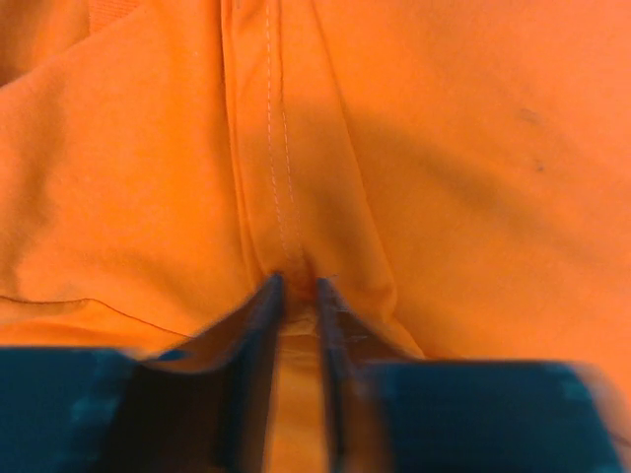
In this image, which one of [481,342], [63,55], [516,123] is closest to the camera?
[63,55]

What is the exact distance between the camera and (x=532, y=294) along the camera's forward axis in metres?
0.183

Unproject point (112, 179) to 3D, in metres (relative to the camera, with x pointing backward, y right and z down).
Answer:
(-0.139, -0.073, -0.021)

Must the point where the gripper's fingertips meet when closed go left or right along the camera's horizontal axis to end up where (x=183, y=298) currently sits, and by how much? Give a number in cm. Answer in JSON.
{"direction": "left", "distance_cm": 4.6}

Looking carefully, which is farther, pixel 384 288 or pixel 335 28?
pixel 384 288

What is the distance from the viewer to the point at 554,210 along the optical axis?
6.77 inches

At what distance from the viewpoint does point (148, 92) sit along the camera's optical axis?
0.132 metres

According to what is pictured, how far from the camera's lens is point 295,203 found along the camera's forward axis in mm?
149

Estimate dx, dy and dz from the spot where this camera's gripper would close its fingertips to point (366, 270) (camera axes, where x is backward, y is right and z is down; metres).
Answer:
(-0.008, 0.027, -0.005)

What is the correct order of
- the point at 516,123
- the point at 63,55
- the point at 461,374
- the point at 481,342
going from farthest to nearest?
1. the point at 481,342
2. the point at 516,123
3. the point at 63,55
4. the point at 461,374

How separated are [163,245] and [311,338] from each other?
0.071 metres

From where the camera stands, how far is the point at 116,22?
0.126 meters

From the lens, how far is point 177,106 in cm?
13.5

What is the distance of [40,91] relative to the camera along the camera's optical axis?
12.5 cm

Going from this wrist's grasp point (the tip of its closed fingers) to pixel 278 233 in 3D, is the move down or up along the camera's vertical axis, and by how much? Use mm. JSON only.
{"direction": "up", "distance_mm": 20}

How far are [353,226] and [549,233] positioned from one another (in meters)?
0.095

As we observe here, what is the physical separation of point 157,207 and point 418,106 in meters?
0.108

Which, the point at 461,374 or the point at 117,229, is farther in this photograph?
the point at 117,229

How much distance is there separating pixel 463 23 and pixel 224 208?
0.115m

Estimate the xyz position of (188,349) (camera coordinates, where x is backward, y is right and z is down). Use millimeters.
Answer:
(-79, -26, 23)

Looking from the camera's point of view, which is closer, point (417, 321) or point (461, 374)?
point (461, 374)

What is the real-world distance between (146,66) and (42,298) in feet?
0.302

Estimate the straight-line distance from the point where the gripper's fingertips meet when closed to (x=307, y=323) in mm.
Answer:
19

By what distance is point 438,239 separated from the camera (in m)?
0.167

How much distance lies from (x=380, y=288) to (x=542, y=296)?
0.086 m

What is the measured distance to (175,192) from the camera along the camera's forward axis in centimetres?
14.3

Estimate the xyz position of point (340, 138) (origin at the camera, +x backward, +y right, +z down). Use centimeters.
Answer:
(-14.7, 1.0, -3.8)
